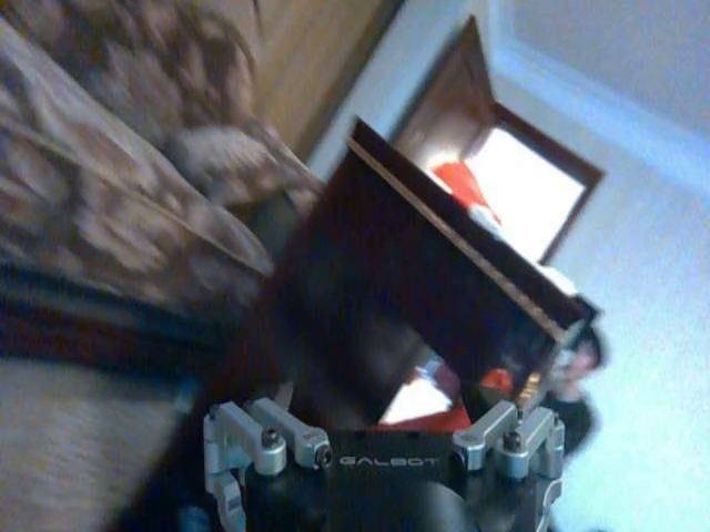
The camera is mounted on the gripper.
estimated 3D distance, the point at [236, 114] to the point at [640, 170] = 2887 mm.
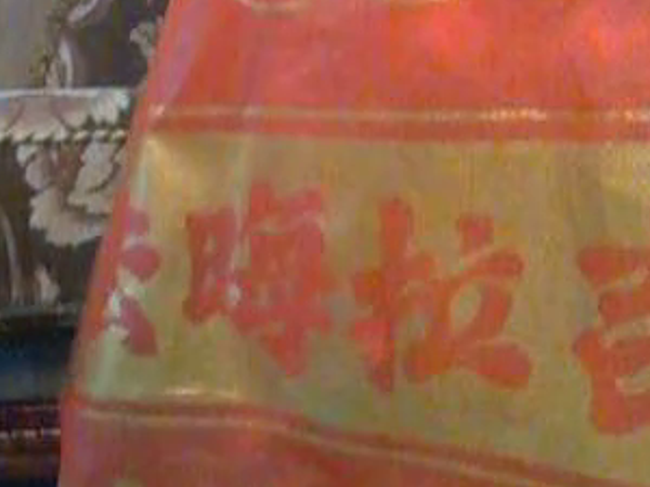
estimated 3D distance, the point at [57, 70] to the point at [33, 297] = 696 mm.
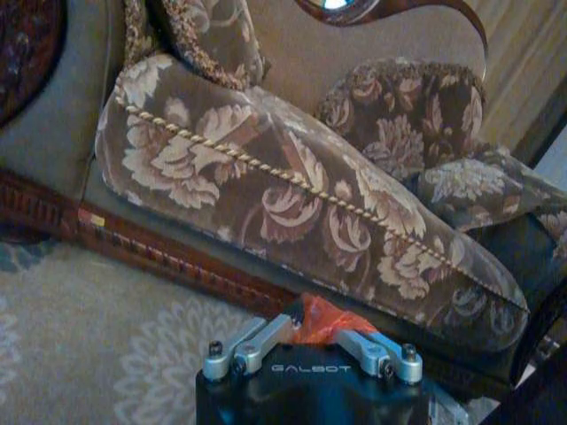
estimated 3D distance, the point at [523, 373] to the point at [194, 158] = 1365 mm.
